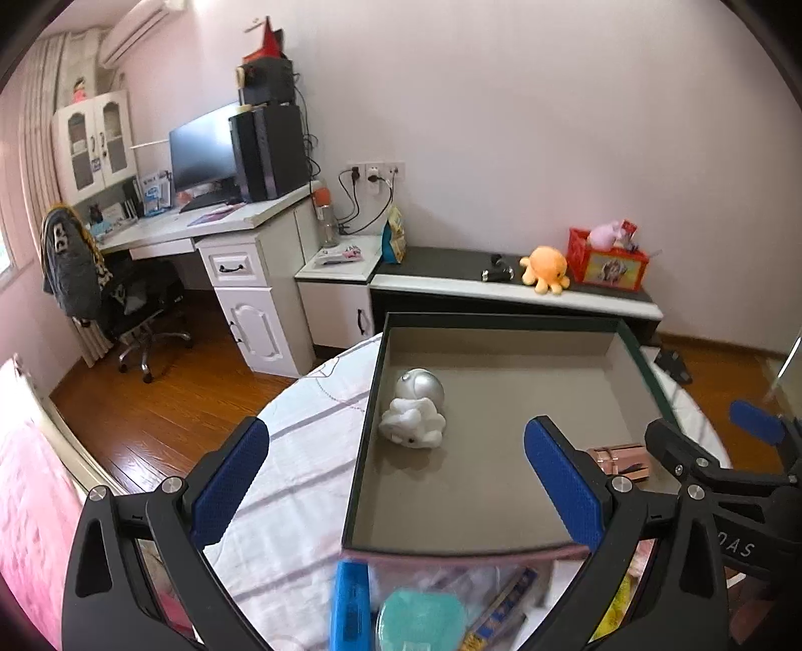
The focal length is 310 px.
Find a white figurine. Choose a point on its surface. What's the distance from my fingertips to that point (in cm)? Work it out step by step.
Where the fingertips would meet: at (393, 410), depth ≈ 13.1 cm
White figurine: at (413, 423), depth ≈ 23.1 cm
Forward = object depth - fingertip depth = 23.1 - 13.1 = 10.0 cm
Right of the fingertips ≈ 1.6 cm
Down from the fingertips ≈ 3.8 cm
Distance = √(forward² + right² + down²) = √(10.0² + 1.6² + 3.8²) = 10.8 cm
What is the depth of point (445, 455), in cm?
24.8
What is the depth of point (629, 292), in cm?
99.6
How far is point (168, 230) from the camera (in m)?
0.980
